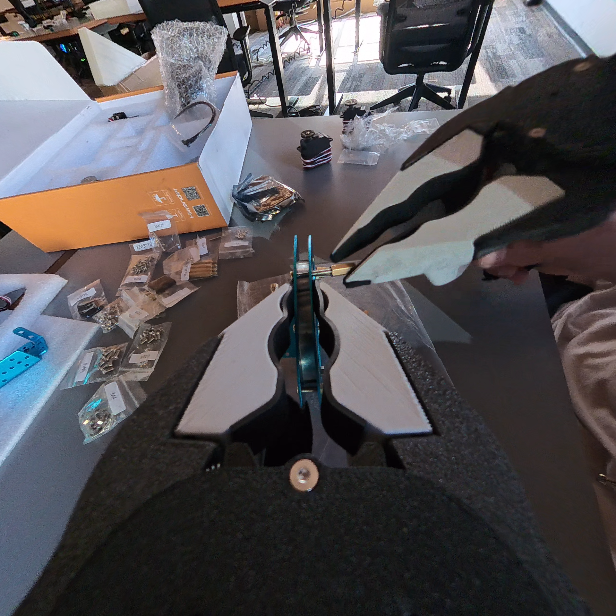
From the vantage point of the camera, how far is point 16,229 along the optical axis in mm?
348

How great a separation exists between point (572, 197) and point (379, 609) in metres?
0.152

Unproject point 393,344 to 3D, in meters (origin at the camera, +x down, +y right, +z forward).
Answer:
(0.013, 0.030, 0.090)

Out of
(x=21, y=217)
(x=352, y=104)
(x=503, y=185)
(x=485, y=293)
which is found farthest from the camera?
(x=352, y=104)

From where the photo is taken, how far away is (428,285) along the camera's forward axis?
0.263 meters

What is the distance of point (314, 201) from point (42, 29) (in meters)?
3.882

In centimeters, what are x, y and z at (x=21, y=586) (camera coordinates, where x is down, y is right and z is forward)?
(18.8, -19.3, 17.5)

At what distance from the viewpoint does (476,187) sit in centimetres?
14.8

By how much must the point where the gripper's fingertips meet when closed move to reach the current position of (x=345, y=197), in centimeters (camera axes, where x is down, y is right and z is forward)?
(-14.0, 5.2, 20.8)

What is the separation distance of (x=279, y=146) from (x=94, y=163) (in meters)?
0.288

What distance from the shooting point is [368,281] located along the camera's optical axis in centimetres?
14.6

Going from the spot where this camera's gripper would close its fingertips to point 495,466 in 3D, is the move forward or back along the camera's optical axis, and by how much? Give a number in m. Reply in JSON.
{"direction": "back", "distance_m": 0.096}

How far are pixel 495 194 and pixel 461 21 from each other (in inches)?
84.82

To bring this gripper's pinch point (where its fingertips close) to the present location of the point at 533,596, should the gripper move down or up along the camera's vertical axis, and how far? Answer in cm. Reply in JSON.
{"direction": "down", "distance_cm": 5.7}

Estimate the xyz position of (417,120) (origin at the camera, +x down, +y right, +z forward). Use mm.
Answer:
(-326, 191, 451)

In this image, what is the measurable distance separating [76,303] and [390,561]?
398mm

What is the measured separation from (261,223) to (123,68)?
3029 mm

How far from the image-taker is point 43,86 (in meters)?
0.476

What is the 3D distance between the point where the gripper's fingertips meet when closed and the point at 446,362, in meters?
0.146

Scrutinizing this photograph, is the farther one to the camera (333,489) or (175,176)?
(175,176)

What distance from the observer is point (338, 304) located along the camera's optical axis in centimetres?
11.1

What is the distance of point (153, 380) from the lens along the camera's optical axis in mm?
245

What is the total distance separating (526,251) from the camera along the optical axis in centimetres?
16.7

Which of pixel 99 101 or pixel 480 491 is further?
pixel 99 101

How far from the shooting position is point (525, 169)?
134mm

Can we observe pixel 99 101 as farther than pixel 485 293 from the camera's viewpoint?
Yes

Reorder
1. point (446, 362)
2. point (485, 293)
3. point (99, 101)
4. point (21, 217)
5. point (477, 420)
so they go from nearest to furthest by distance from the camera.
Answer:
point (477, 420)
point (446, 362)
point (485, 293)
point (21, 217)
point (99, 101)
